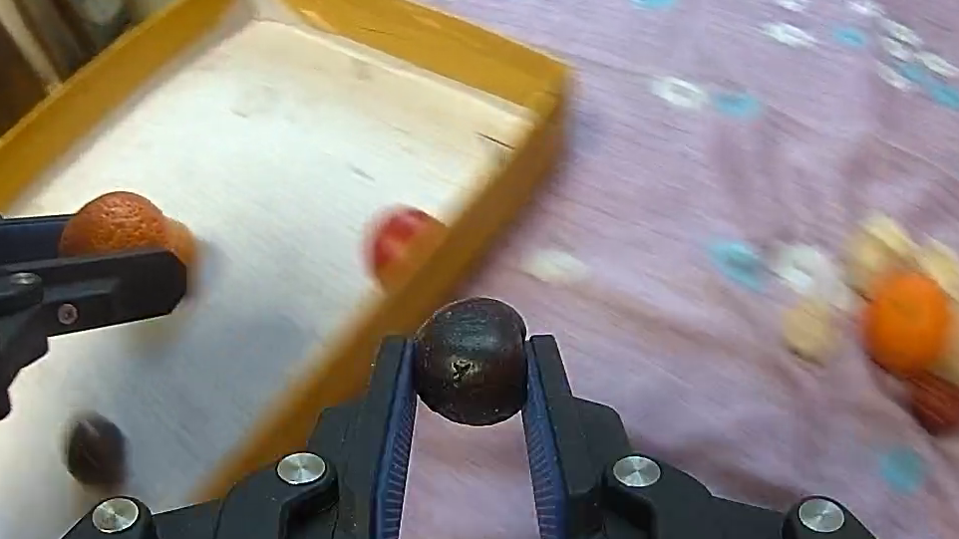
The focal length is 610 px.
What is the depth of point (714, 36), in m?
0.31
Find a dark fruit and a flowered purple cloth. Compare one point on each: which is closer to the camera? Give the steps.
Dark fruit: pixel (468, 373), depth ≈ 11.2 cm
Flowered purple cloth: pixel (790, 67), depth ≈ 28.7 cm
Depths: 11.2 < 28.7
Closer to the camera: dark fruit
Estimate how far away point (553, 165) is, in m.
0.26
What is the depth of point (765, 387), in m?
0.18
